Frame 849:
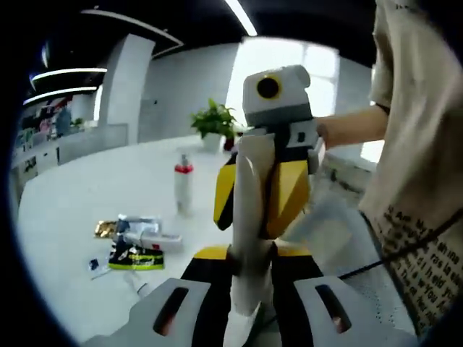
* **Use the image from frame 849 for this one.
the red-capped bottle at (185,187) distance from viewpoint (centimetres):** 32
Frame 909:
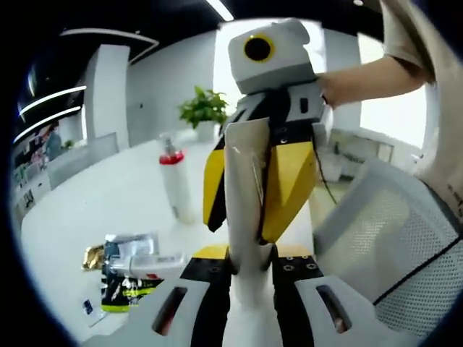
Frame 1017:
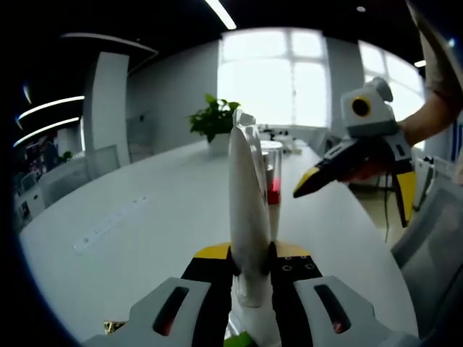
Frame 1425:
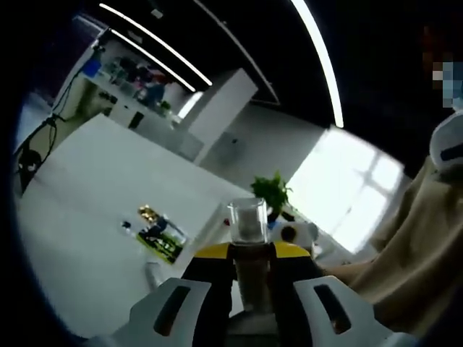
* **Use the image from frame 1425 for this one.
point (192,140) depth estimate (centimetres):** 201
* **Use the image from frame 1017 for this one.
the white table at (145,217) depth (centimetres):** 29
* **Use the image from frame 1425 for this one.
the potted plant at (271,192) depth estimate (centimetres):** 120
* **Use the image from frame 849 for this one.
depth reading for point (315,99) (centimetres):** 202
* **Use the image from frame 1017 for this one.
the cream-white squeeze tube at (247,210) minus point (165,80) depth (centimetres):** -201
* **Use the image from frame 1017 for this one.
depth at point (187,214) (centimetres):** 32
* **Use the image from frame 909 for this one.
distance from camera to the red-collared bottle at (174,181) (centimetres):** 22
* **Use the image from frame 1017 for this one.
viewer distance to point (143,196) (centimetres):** 39
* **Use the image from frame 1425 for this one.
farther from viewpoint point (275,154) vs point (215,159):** point (215,159)
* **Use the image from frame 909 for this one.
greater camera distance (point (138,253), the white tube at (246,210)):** point (138,253)
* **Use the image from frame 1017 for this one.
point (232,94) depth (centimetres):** 211
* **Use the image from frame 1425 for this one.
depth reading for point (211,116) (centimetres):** 271
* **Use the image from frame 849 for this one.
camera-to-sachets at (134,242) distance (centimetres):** 21
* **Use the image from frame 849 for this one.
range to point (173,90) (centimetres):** 243
